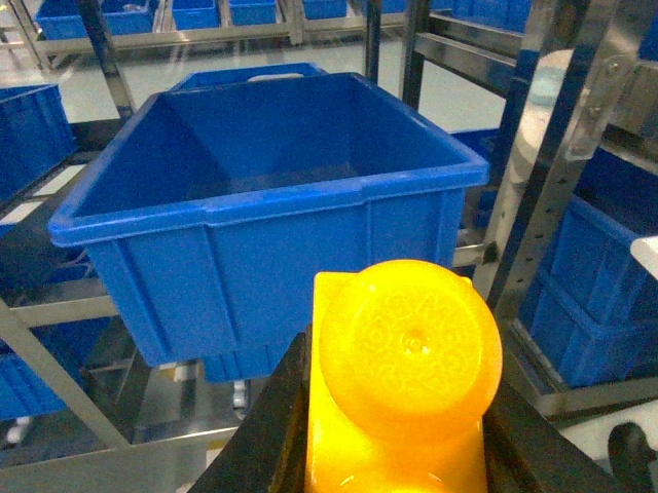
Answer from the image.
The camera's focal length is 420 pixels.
[request] At what distance from the camera does pixel [292, 255] appear?
[reply] That's 36.5 centimetres.
[request] Is pixel [533, 119] nearer to the camera than the yellow block at pixel [403, 380], or the other way round?
[reply] That would be the yellow block at pixel [403, 380].
[request] Which one is farther, camera-wise: pixel [144, 299] or pixel [434, 388]?
[reply] The farther one is pixel [144, 299].
[request] Has pixel [400, 255] got more than 20 centimetres of space between it and the camera?
[reply] Yes
[request] Order pixel [596, 237] and pixel [101, 49] by distance to the camera: which is closest?
[reply] The closer one is pixel [596, 237].
